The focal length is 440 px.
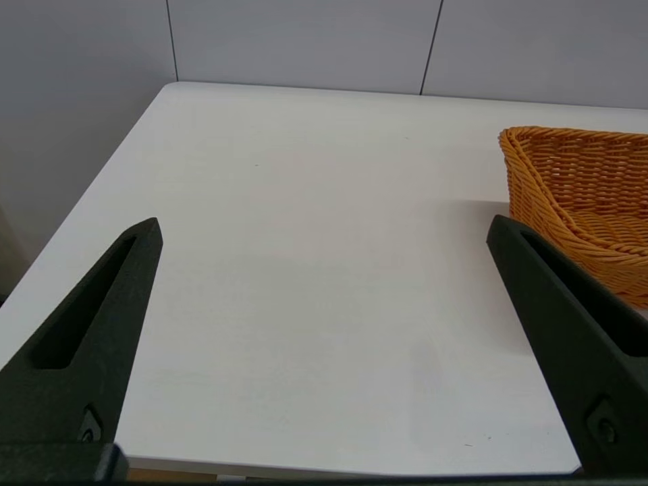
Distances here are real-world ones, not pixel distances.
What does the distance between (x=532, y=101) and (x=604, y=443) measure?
2.494ft

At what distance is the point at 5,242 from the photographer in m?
0.936

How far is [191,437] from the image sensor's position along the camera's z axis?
0.892 feet

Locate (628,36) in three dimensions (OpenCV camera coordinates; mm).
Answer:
(445, -303, 663)

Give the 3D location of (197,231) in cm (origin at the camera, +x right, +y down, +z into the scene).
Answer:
(-12.4, -1.1, 41.8)

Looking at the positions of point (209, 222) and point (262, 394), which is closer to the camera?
point (262, 394)

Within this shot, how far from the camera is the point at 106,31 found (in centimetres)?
62.8

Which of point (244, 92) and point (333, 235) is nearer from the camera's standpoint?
point (333, 235)

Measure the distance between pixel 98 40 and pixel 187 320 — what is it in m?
0.526

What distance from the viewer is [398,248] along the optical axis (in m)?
0.430

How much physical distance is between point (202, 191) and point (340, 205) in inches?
5.95

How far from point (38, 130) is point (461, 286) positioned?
0.750m

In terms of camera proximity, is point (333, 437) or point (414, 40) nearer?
point (333, 437)

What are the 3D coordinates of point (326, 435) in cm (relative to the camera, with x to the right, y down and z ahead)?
(0.1, 12.6, 28.3)

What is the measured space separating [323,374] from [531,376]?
6.21 inches

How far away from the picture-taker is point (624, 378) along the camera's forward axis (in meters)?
0.076

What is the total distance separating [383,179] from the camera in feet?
1.710

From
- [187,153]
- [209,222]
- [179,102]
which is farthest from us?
[179,102]

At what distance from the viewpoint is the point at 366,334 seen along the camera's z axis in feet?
1.140

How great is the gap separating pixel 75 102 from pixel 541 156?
0.699 m

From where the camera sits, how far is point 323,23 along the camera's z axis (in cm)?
63.5

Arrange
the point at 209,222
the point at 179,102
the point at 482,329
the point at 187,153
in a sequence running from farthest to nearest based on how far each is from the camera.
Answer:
the point at 179,102
the point at 187,153
the point at 209,222
the point at 482,329

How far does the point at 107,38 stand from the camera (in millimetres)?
636
